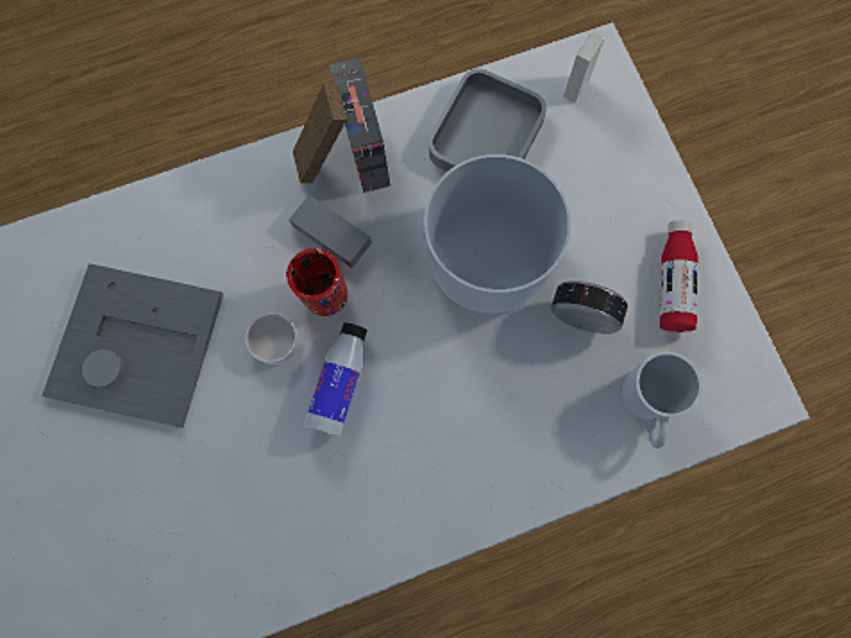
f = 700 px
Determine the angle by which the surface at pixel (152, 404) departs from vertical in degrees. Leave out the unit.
90
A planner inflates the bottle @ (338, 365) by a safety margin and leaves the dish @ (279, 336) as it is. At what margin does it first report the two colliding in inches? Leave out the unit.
1.6
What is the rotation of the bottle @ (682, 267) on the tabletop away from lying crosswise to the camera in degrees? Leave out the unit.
84
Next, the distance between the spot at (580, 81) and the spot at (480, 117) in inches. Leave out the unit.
5.3
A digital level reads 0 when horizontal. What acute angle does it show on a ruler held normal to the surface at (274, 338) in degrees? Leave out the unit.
90
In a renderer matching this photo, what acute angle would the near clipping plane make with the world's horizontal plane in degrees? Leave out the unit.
13
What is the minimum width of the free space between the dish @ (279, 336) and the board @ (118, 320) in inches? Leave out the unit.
1.9
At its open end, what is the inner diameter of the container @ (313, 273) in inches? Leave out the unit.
2.0
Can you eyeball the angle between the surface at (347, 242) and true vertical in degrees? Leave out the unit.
90
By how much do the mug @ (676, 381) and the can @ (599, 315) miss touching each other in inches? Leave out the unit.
1.8
